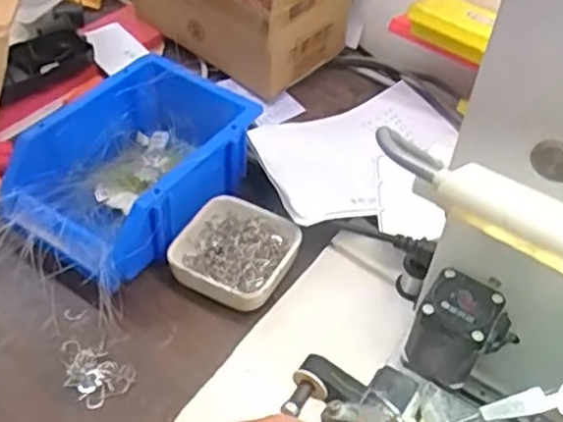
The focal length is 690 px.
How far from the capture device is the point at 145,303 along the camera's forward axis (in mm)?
527

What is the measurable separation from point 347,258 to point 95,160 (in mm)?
222

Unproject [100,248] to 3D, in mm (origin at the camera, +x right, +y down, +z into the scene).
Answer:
(-128, 27, 498)

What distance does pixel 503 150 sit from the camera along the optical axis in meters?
0.301

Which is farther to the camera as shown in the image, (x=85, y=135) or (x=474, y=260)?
(x=85, y=135)

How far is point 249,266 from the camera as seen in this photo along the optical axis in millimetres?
518

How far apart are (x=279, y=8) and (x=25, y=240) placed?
0.289 meters

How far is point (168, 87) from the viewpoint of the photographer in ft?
1.951

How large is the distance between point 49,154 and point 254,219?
0.166 m

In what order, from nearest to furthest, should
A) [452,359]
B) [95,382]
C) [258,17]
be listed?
[452,359] < [95,382] < [258,17]

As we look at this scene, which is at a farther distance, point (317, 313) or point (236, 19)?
point (236, 19)

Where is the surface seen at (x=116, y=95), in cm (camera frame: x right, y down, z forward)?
(-13.4, -9.4, 56.9)

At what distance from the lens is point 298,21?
0.636 meters

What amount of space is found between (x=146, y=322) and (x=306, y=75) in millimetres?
306

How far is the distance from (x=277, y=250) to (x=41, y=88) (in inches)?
11.64

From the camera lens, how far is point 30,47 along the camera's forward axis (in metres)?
0.684

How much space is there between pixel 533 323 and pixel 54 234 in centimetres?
33.6

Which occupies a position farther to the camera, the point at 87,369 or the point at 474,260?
the point at 87,369

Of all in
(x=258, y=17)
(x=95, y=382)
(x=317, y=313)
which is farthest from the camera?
(x=258, y=17)

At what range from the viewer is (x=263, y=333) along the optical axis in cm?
50.3

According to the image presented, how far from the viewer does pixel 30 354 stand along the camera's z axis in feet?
1.587

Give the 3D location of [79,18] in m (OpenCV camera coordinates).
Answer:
(-0.218, -0.208, 0.756)

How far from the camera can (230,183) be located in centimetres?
56.8
